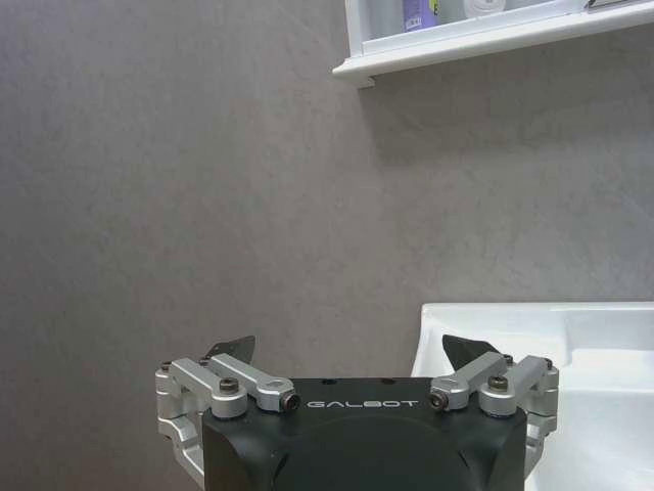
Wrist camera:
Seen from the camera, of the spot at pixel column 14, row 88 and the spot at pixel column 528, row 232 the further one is the spot at pixel column 14, row 88.
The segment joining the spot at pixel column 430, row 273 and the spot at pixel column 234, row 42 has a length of 20 inches.
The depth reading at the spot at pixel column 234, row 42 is 27 inches.
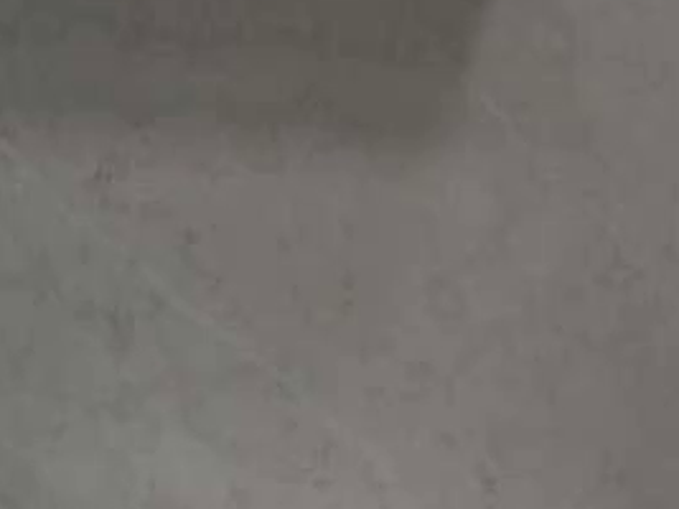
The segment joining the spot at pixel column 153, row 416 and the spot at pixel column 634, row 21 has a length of 14 inches.
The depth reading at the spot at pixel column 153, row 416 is 24 inches.
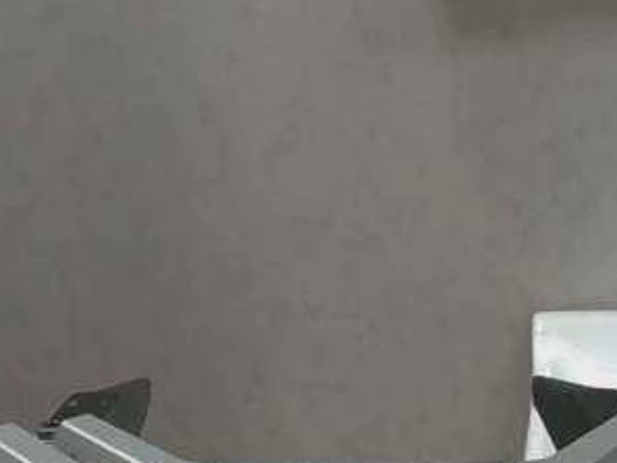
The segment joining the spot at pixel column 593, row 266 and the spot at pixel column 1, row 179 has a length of 23 inches.
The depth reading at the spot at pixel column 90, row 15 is 30 inches.
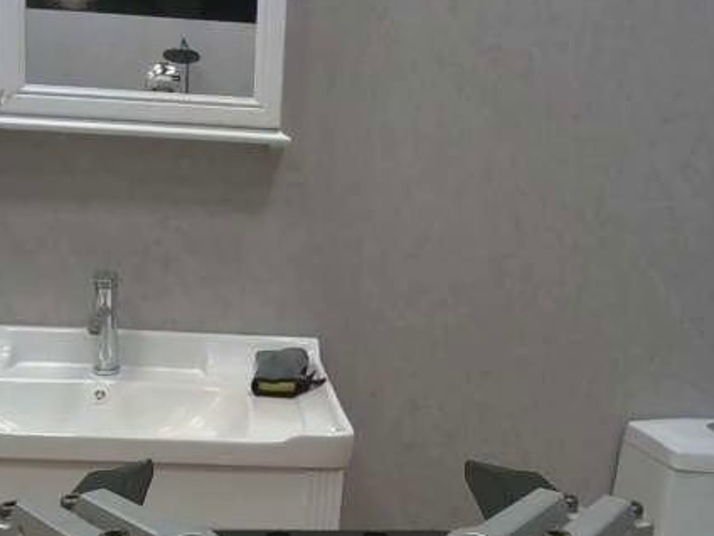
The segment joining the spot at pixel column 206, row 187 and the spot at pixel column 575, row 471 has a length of 38 inches.
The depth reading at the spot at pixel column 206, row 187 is 49 inches.
